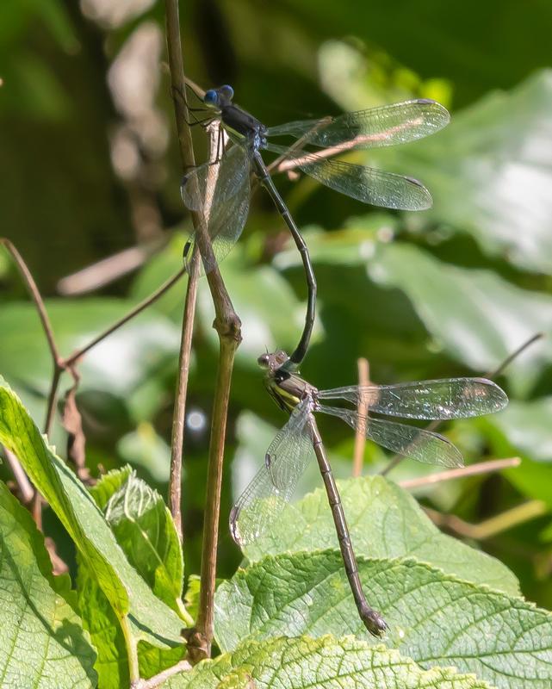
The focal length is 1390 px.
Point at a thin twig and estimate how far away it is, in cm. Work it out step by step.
Pixel: (182, 395)
Endpoints: (179, 537), (195, 248)
Apparent size = √((195 − 179)² + (537 − 248)²) = 289 px
Actual size ≈ 4.4 cm
Depth = focal length × actual size ÷ apparent size = 1390 × 4.4 ÷ 289 = 21.2 cm
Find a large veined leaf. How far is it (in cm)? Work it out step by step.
Pixel: (378, 533)
Endpoints: (285, 512), (515, 577)
Apparent size = √((515 − 285)² + (577 − 512)²) = 239 px
Actual size ≈ 4.0 cm
Depth = focal length × actual size ÷ apparent size = 1390 × 4.0 ÷ 239 = 23.3 cm
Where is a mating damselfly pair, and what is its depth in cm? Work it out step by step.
Pixel: (281, 366)
Endpoints: (307, 121), (371, 633)
Apparent size = √((371 − 307)² + (633 − 121)²) = 516 px
Actual size ≈ 9.7 cm
Depth = focal length × actual size ÷ apparent size = 1390 × 9.7 ÷ 516 = 26.1 cm
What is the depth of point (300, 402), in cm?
25.2
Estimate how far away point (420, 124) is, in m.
0.282
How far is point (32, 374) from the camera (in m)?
0.333
